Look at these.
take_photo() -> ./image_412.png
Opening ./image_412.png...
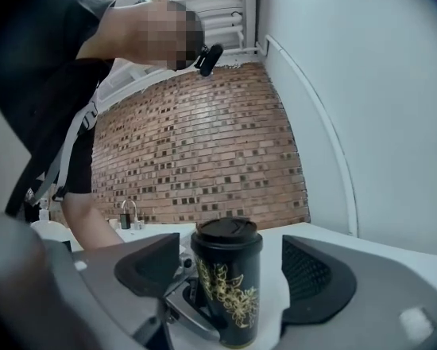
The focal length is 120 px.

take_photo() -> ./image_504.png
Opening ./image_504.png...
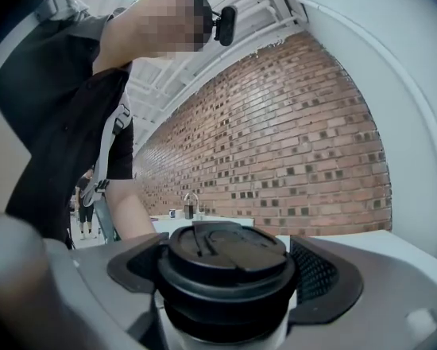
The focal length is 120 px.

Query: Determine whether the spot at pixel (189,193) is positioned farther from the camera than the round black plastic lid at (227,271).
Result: yes
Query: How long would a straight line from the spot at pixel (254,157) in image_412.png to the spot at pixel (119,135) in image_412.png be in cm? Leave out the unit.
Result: 150.2
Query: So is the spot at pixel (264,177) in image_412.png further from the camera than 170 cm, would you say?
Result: no
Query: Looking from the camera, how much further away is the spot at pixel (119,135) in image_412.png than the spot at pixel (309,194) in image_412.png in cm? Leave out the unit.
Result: 47.3
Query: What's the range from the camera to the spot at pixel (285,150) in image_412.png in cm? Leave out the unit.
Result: 82.1
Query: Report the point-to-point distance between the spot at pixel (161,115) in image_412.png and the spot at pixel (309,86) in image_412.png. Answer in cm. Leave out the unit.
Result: 124.8
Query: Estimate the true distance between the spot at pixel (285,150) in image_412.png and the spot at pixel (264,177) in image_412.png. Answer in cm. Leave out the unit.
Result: 27.0
